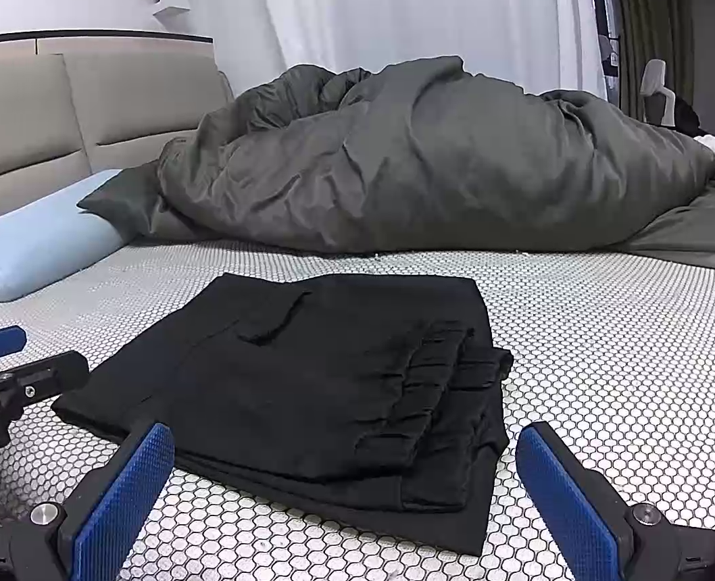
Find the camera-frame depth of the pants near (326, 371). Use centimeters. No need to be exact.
32 centimeters.
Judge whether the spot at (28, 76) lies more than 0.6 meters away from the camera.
Yes.
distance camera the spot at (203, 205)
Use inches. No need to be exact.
32 inches.
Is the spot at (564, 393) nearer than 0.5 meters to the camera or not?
Yes.
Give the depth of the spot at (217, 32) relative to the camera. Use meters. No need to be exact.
2.17 meters.
